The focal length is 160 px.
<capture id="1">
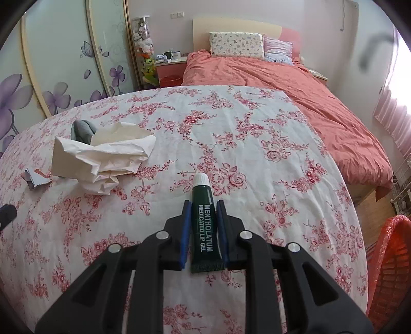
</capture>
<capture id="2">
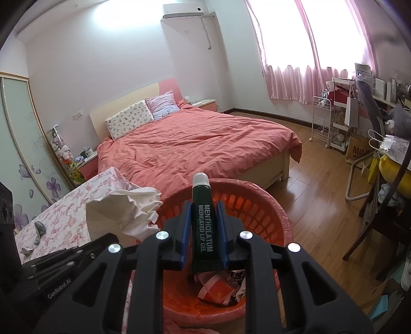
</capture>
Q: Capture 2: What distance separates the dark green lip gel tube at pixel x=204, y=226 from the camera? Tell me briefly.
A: 10.4 cm.
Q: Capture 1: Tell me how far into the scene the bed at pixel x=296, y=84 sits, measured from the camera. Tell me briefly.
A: Around 104.7 cm.
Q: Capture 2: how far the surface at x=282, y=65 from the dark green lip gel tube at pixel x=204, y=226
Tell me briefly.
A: Roughly 253.2 cm.
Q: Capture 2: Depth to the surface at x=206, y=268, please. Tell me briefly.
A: Looks like 8.6 cm.
